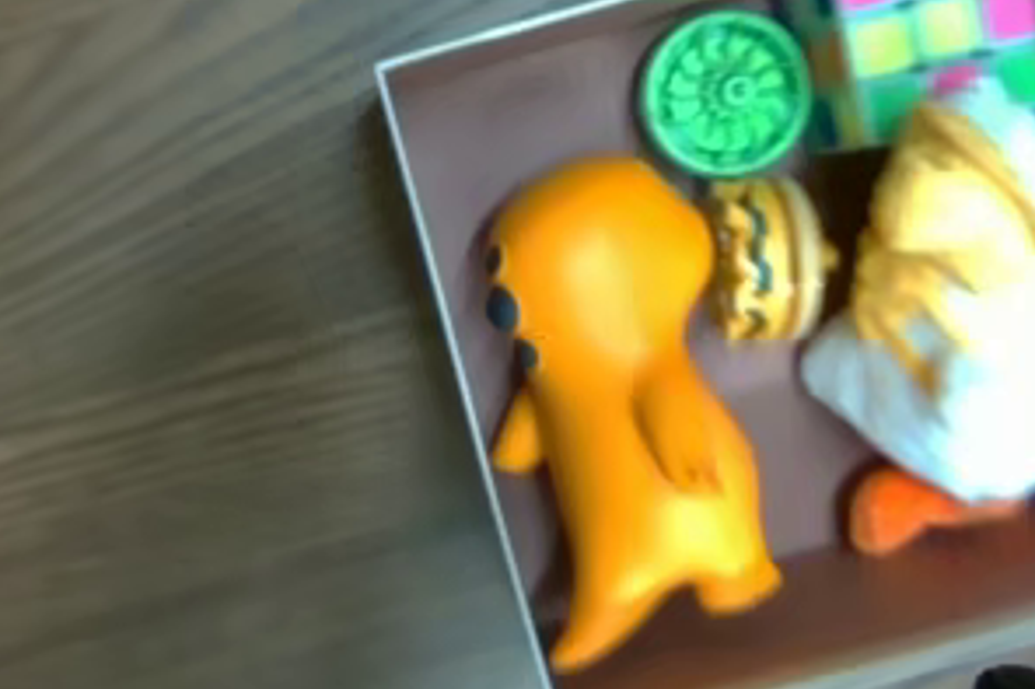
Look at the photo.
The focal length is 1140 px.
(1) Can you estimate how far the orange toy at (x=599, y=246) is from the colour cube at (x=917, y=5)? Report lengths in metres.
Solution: 0.111
